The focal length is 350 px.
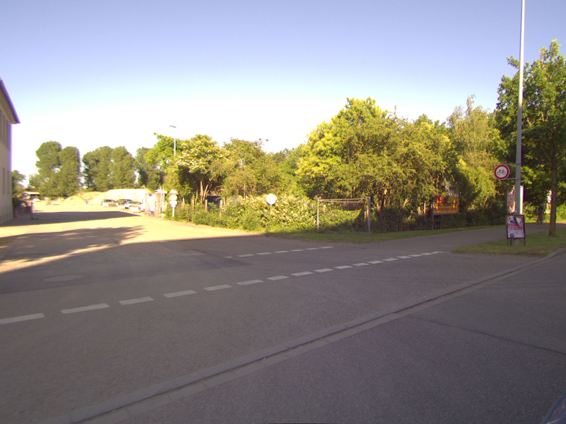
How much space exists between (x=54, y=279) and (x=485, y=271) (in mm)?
9222

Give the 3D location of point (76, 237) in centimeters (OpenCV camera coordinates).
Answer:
(-868, 106, 1531)

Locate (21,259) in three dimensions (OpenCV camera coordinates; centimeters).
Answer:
(-683, 121, 958)

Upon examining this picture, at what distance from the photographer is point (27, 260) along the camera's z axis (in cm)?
940

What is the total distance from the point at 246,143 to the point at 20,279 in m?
24.0

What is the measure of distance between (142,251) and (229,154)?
18603 mm

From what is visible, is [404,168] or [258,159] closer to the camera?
[404,168]

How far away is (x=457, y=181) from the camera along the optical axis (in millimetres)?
26567

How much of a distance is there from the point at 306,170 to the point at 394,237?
982cm

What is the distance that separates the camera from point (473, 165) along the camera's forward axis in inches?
1153

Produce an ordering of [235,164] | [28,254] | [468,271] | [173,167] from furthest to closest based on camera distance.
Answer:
1. [235,164]
2. [173,167]
3. [28,254]
4. [468,271]

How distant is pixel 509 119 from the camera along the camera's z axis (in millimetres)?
18372

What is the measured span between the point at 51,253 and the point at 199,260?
192 inches

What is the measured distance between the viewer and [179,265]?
8668mm

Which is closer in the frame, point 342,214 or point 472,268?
point 472,268

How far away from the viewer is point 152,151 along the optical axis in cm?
3674

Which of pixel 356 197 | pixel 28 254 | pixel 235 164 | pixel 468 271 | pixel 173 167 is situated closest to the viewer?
pixel 468 271

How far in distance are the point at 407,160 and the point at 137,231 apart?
49.7ft

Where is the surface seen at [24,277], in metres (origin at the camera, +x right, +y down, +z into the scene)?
(-5.16, 1.26, 7.33)

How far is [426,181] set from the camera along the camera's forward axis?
2160 centimetres

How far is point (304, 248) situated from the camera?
12.1 m

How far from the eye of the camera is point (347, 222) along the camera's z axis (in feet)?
68.0

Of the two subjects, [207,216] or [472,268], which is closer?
[472,268]
